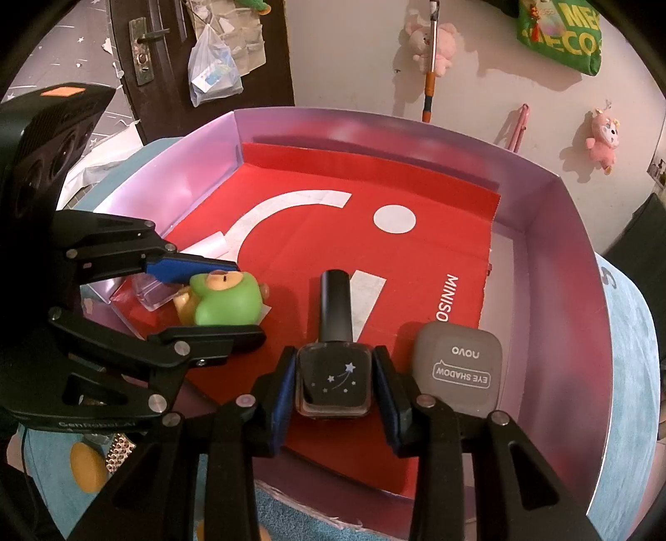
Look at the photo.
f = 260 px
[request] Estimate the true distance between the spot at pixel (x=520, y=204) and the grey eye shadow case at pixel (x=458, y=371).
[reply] Roughly 15 cm in a straight line.
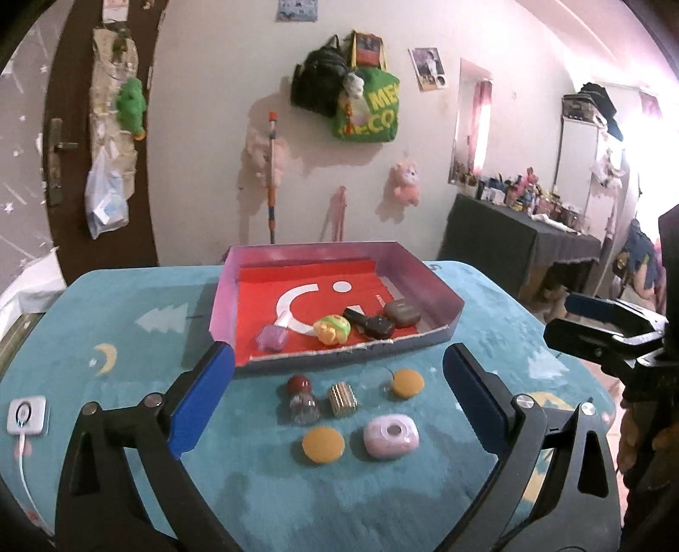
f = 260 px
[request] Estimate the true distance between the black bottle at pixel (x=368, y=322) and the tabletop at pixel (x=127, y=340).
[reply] Roughly 35 cm in a straight line.
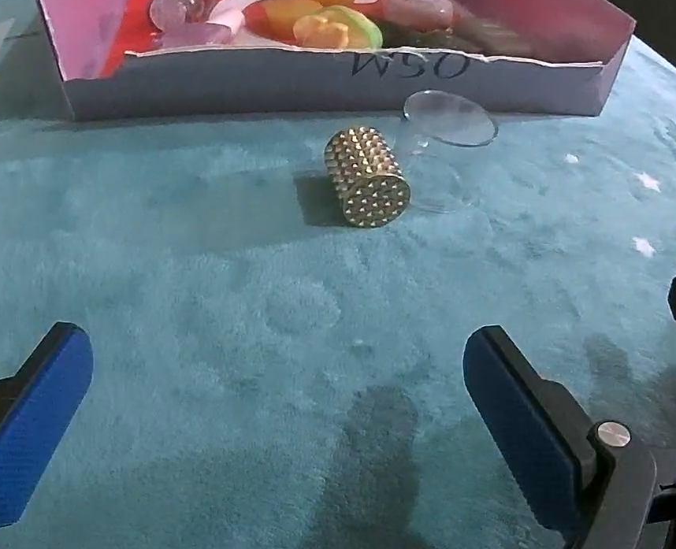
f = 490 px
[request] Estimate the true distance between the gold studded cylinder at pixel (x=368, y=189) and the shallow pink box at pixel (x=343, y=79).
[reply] Roughly 7 cm in a straight line.
